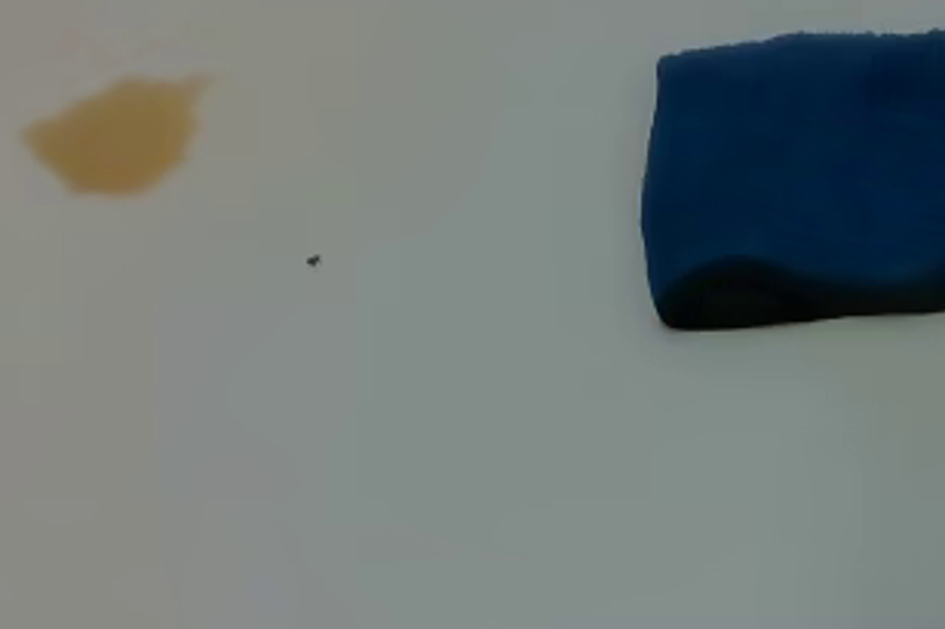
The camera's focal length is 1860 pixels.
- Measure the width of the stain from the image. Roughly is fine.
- 2 inches
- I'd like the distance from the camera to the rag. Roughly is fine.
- 23 inches
